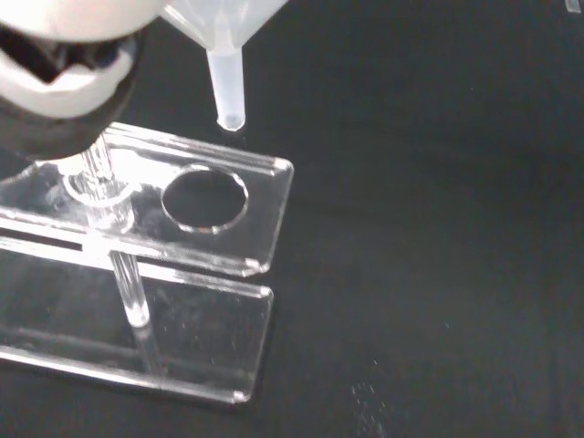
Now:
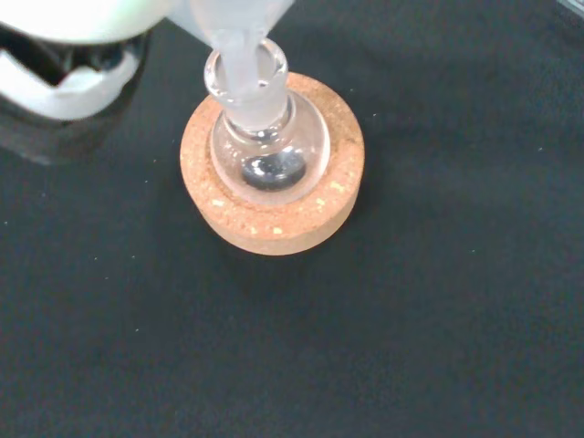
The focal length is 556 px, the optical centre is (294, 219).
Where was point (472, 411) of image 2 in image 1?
out of view
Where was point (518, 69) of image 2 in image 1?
out of view
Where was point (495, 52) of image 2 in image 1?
out of view
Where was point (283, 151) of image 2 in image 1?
out of view
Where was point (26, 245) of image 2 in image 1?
out of view
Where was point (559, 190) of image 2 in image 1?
out of view
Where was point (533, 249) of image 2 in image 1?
out of view
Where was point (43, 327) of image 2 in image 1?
out of view
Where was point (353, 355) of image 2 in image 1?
out of view
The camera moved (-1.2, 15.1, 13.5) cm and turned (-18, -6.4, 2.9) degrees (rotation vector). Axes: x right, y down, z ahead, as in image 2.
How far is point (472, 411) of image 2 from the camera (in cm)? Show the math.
Match in image 1: out of view, so can't triangulate
Estimated depth: about 23.1 cm
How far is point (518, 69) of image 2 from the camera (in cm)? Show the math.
Match in image 1: out of view, so can't triangulate
Estimated depth: about 27.9 cm
